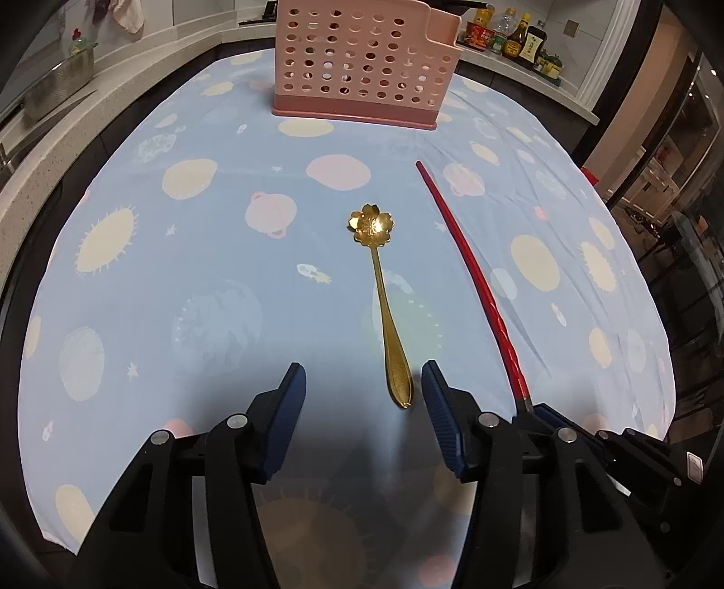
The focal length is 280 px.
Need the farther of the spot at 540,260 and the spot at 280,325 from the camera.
The spot at 540,260

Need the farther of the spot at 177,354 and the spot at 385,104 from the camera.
The spot at 385,104

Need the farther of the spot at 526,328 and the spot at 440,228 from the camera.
The spot at 440,228

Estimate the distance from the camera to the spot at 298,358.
12.8 cm

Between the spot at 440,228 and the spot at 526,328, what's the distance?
9.0 cm

